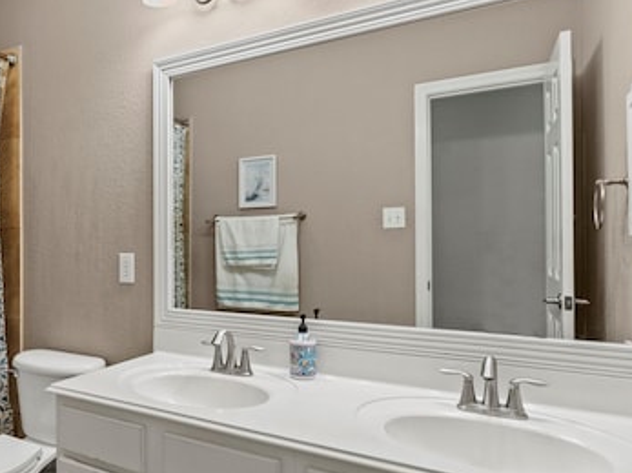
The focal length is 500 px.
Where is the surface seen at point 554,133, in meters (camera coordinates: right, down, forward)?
(0.57, -0.25, 1.40)

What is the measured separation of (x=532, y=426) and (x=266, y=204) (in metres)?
0.95

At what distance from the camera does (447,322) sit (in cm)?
147

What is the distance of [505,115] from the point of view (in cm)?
145

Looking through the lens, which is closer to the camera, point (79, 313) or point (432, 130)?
point (432, 130)

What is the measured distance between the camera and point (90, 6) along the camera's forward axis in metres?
1.96

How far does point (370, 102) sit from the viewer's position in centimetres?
157

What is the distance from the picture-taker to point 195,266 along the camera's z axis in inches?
69.2

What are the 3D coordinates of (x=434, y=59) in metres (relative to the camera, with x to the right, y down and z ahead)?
(0.31, -0.50, 1.52)

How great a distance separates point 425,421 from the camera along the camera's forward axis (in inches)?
50.3

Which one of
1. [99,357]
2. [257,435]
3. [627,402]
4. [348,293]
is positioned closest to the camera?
[257,435]

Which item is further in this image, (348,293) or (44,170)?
(44,170)

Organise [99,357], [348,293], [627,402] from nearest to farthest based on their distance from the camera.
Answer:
[627,402] < [348,293] < [99,357]

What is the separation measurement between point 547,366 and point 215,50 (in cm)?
138

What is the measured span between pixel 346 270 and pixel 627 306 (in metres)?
0.67

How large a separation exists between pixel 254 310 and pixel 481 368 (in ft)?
2.30

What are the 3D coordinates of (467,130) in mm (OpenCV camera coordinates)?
(388, -287, 1478)

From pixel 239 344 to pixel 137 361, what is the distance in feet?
1.18

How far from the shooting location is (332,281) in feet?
5.21

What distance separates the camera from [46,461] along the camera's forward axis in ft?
5.45

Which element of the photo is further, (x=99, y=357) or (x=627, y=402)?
(x=99, y=357)

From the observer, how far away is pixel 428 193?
150cm

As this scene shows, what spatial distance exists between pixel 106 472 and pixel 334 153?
114cm
